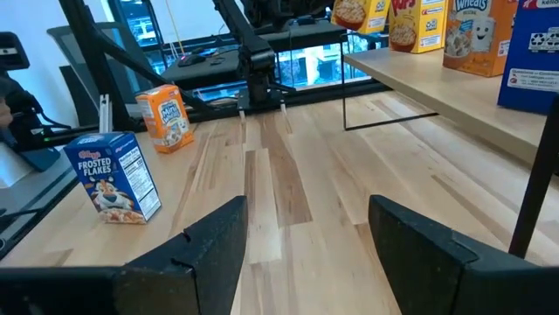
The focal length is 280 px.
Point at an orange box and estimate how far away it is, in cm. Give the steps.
Location: (160, 101)
Edge pixels: (155, 88), (176, 150)
Apparent span = sqrt((176 - 155)**2 + (150 - 88)**2) = 65 px
Actual span ~ 13.0 cm
Distance from the camera = focal length * actual span / apparent span = 280 * 13.0 / 65 = 56.0 cm
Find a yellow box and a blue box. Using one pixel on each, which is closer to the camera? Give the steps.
Yellow box: pixel (358, 14), depth ~ 40.6 cm
Blue box: pixel (106, 157), depth ~ 34.4 cm
Compare the depths: 34.4 < 40.6
Closer: blue box
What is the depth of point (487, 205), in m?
0.335
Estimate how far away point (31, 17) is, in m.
2.866
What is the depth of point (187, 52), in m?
3.431
